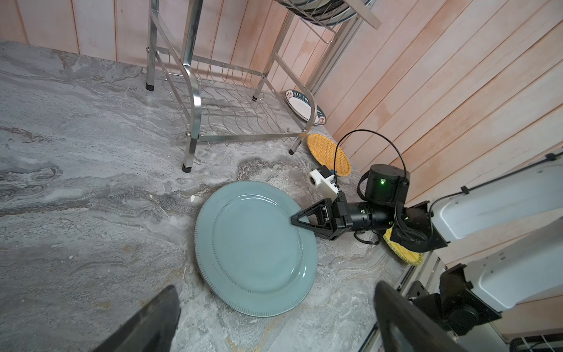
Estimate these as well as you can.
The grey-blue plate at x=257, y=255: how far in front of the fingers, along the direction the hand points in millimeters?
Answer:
183 mm
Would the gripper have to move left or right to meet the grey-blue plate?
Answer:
Left
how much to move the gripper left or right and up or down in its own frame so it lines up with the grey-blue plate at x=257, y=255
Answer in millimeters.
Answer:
Left by 33 mm and down by 172 mm
